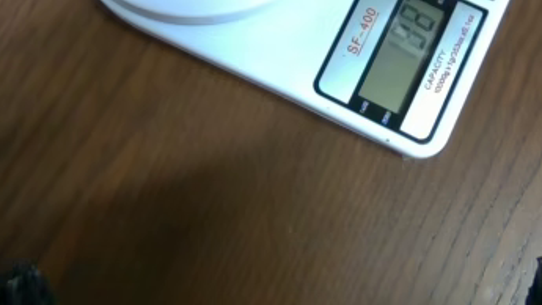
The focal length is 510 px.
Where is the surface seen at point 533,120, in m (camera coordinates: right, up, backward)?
(0.117, 0.014, -0.222)

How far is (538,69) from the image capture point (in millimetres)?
225

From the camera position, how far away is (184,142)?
0.796 ft

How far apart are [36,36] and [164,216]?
0.116 metres

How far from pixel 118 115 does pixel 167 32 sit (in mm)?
50

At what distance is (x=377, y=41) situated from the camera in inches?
8.58

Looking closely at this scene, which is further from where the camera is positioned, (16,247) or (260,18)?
(16,247)

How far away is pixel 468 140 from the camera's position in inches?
8.85

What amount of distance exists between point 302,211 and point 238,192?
0.100ft

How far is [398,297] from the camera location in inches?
8.65

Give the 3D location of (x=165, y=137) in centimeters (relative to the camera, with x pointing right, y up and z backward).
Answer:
(-5.0, 0.7, -24.4)

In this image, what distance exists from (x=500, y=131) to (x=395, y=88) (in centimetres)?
5.3

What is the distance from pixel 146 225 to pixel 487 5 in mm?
183

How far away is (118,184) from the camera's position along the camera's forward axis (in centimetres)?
24.4

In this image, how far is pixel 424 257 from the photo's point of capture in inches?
8.68

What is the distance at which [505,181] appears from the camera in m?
0.220

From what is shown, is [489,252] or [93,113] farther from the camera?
[93,113]

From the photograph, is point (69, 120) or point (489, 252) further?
point (69, 120)

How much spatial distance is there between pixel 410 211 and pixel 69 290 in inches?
6.20

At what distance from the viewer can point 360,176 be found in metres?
0.229

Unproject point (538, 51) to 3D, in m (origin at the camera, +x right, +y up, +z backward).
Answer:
(0.123, 0.047, -0.226)
